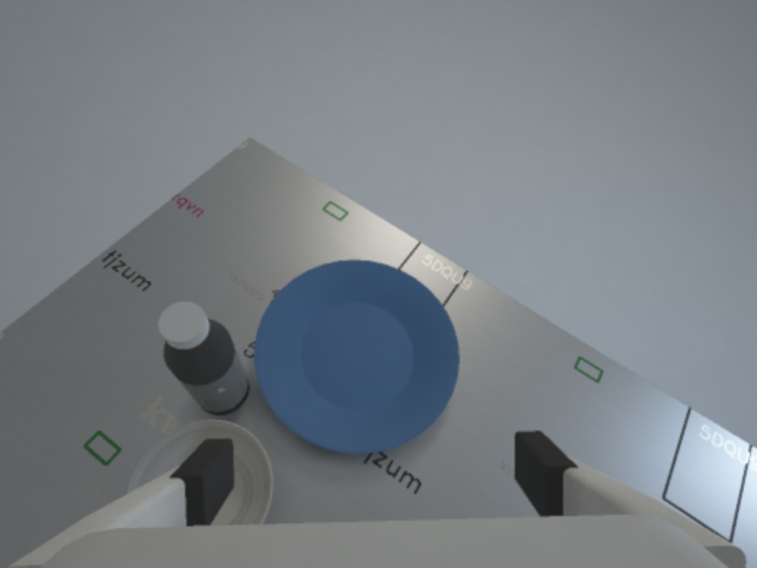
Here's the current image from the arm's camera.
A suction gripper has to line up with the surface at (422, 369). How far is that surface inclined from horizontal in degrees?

22°

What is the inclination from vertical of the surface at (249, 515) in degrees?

37°

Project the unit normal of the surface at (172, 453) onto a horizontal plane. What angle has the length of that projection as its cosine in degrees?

32°

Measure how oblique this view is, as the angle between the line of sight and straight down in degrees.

30°

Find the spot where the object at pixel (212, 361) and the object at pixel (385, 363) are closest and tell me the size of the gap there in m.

0.01 m

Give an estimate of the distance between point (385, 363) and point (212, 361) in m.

0.19 m

